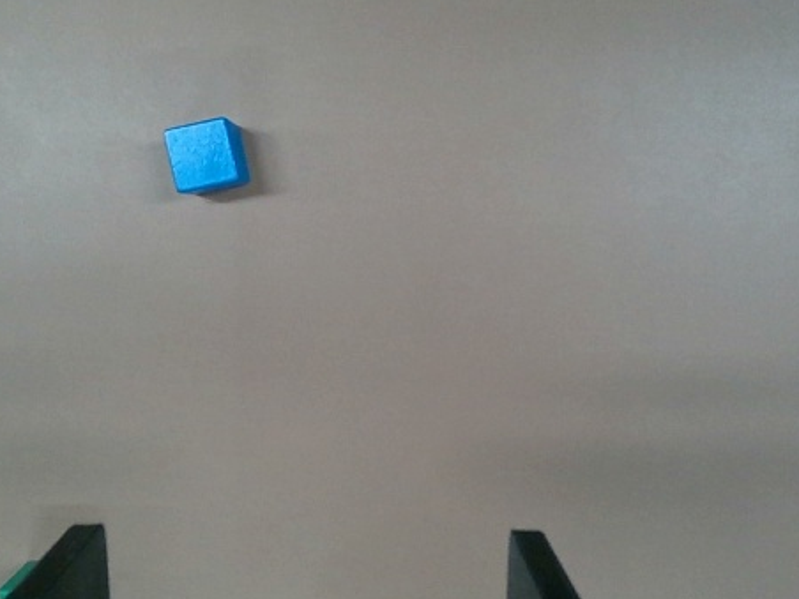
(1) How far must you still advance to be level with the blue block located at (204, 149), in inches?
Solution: Roughly 14.6 in
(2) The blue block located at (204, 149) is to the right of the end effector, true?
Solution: No
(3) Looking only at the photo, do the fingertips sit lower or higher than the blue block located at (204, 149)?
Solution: Lower
